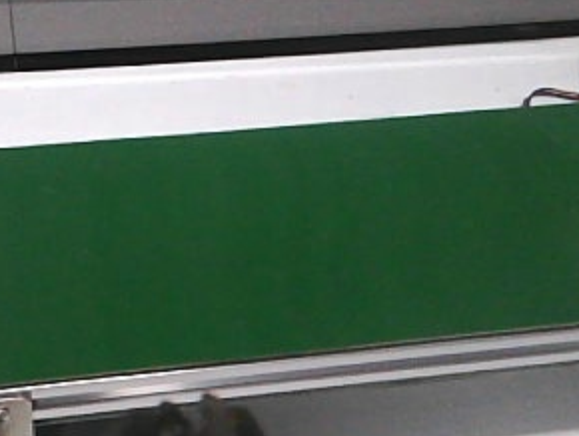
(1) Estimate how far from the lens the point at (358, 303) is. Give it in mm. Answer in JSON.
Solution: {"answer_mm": 410}
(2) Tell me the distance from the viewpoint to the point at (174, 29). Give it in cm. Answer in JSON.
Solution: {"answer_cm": 65.0}
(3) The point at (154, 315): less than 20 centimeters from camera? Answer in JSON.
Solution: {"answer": false}
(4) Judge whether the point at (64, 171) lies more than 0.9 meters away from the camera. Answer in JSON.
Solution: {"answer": false}
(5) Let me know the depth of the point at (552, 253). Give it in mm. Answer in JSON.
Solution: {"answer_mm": 445}
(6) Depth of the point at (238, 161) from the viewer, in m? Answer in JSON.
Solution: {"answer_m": 0.473}
